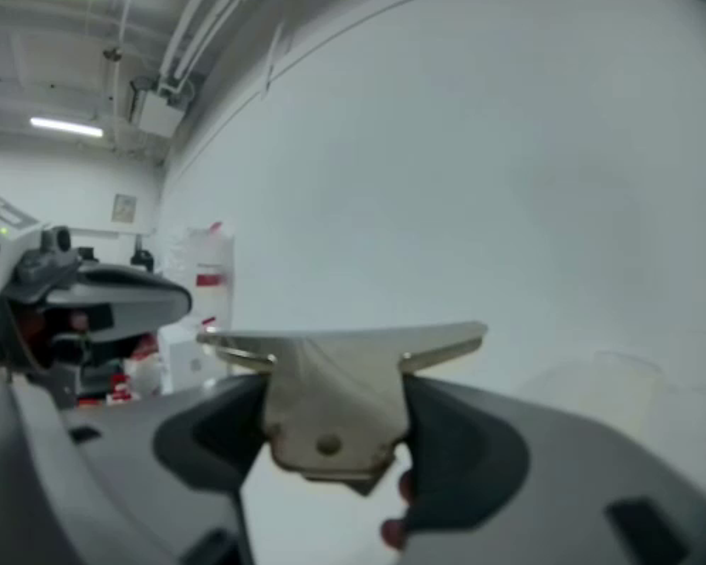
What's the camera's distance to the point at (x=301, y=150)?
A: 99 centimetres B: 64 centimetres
B
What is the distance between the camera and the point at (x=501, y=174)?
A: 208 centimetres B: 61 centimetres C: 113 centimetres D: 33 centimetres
D
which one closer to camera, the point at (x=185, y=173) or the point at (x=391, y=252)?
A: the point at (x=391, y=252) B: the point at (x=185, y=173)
A
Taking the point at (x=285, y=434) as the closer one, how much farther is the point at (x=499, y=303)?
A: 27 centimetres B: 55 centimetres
A
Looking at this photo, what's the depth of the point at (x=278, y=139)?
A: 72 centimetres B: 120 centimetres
A
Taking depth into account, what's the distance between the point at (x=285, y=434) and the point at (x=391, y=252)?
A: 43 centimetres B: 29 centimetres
A
